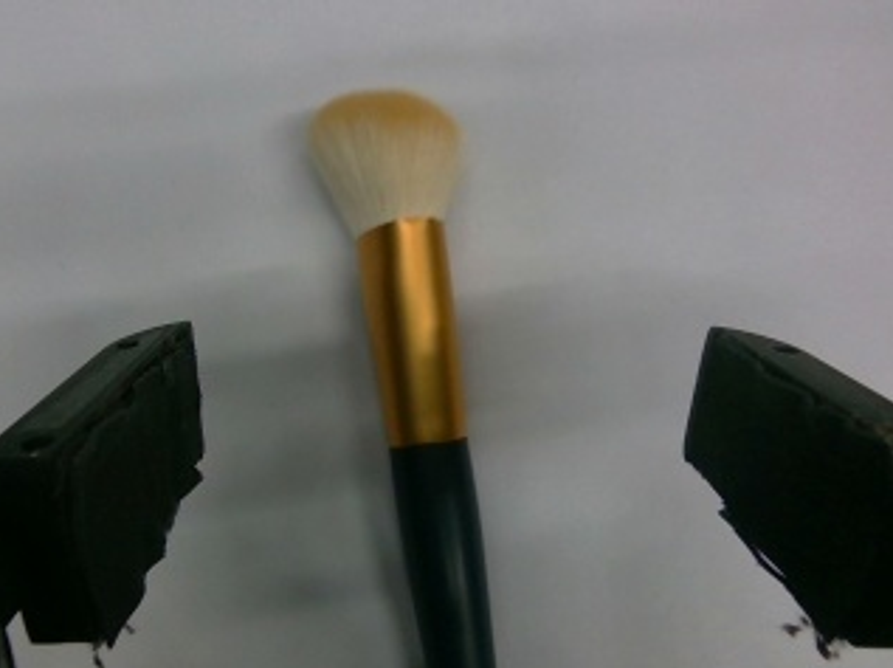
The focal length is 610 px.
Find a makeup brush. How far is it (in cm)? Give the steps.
Location: (381, 133)
Endpoints: (381, 90), (417, 627)
Span in pixels = √((417 - 381)² + (627 - 90)²) = 538 px
Real span ≈ 11.1 cm
Depth = focal length × real span / span in pixels = 610 × 11.1 / 538 = 12.6 cm
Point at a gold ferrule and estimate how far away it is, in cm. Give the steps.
Location: (404, 246)
Endpoints: (398, 220), (425, 441)
Span in pixels = √((425 - 398)² + (441 - 220)²) = 223 px
Real span ≈ 4.6 cm
Depth = focal length × real span / span in pixels = 610 × 4.6 / 223 = 12.6 cm
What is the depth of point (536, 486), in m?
0.139
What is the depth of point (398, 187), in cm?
12.6
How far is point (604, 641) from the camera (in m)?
0.135
